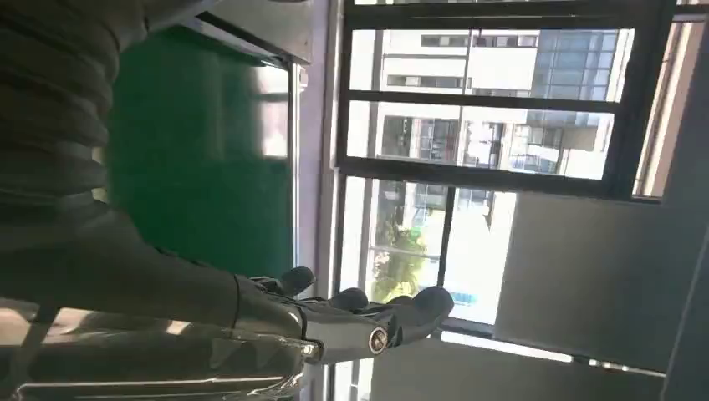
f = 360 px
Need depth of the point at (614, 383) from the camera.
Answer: Roughly 234 cm from the viewpoint.
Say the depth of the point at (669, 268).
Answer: It's about 221 cm away.
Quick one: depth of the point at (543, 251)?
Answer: The point at (543, 251) sits about 243 cm away.
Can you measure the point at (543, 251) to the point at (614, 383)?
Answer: They're about 95 cm apart.
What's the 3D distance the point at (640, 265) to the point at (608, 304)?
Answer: Around 32 cm, point to point.
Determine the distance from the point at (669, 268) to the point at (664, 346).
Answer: Best guess: 49 cm.
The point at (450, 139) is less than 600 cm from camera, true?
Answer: yes
